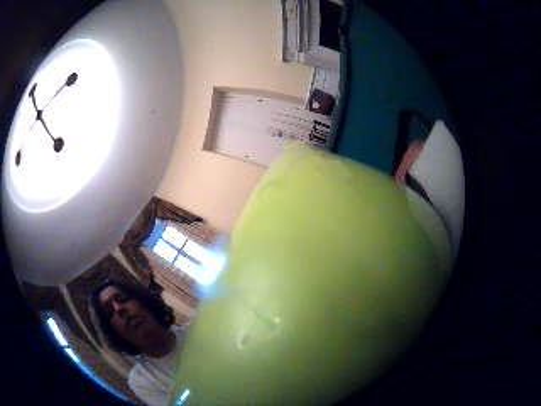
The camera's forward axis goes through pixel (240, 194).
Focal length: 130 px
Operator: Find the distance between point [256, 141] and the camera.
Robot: about 285 cm
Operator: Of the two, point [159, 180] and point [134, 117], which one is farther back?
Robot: point [159, 180]
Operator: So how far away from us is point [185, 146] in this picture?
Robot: about 319 cm
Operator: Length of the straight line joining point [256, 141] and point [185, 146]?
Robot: about 185 cm
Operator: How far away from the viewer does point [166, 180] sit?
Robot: about 324 cm
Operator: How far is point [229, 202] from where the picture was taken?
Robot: about 283 cm
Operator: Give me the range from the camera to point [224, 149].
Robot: about 308 cm
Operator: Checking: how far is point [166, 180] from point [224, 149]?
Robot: about 175 cm
